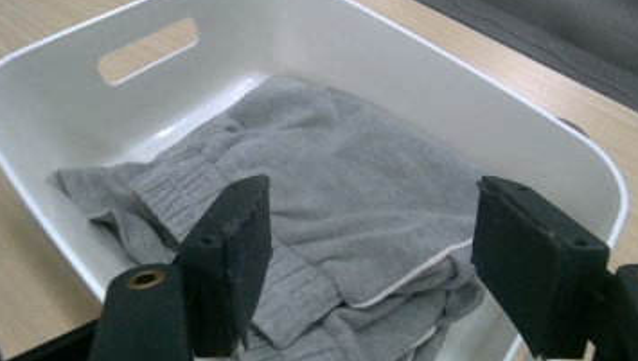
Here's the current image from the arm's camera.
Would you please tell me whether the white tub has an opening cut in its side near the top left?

Yes, it has a rounded opening there.

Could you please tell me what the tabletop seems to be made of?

Light-coloured wood

What distance is the spot at <173, 187> from the camera at in centimeters?

22.7 centimeters

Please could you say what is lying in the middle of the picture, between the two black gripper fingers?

A grey fabric garment

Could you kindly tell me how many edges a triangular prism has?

Nine edges

